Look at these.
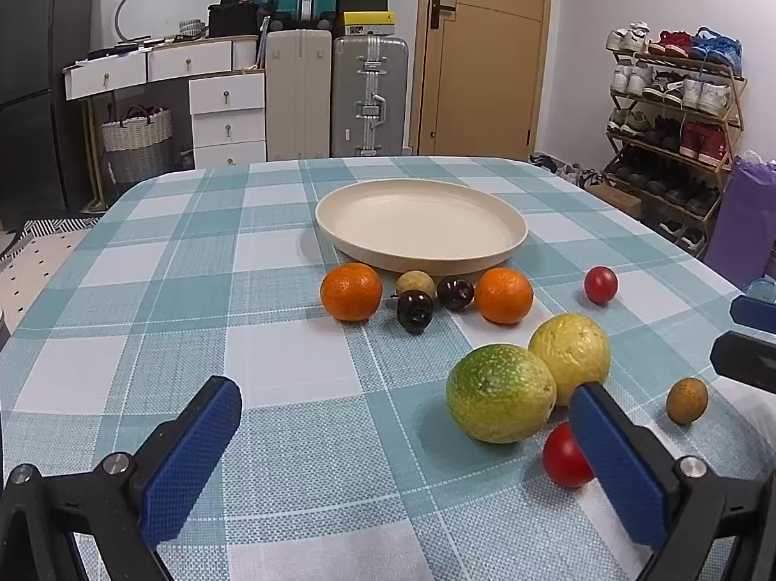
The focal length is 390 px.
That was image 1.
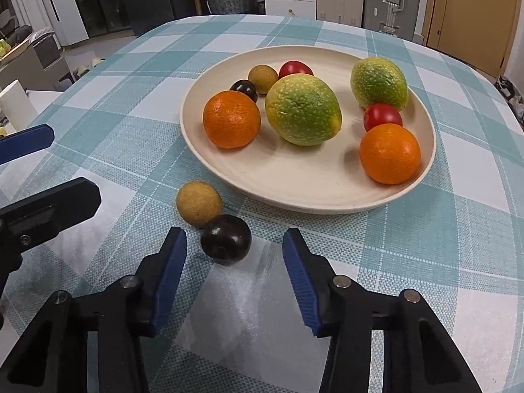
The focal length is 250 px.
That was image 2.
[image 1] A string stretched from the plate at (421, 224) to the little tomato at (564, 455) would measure 326 millimeters.
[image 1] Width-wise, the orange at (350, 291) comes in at 46 millimeters.
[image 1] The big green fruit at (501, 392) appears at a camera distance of 175 millimeters.
